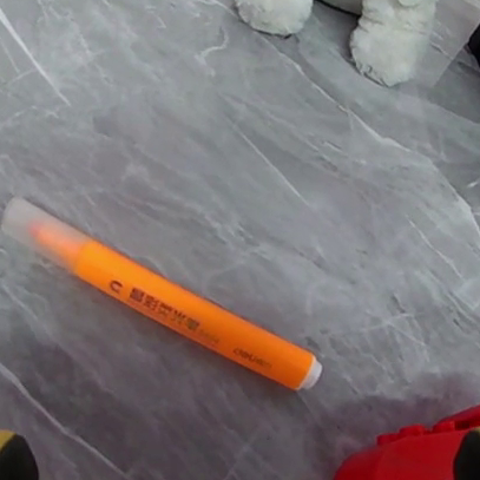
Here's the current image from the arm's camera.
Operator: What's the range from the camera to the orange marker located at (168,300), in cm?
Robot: 17.3 cm
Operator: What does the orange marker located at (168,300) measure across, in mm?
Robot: 15 mm
